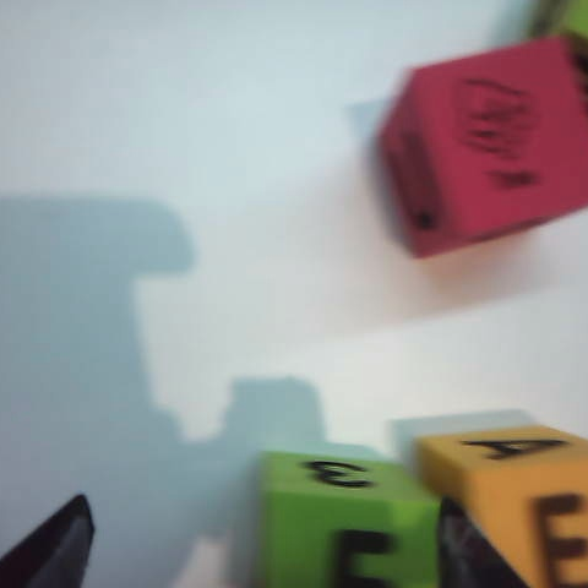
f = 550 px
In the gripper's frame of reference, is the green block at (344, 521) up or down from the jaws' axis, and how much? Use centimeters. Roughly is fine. 5 cm down
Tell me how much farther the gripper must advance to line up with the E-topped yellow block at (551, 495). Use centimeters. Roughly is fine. About 5 cm
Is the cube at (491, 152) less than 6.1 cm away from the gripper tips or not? No
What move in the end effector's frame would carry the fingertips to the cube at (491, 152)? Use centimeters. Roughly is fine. 6 cm to the right, 4 cm up and 10 cm forward
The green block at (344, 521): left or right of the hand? Right
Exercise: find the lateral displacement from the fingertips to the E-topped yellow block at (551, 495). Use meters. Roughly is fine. 0.08 m to the right
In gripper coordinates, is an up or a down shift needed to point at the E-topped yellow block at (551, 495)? Down
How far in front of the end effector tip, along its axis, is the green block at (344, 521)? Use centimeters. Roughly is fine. About 4 cm
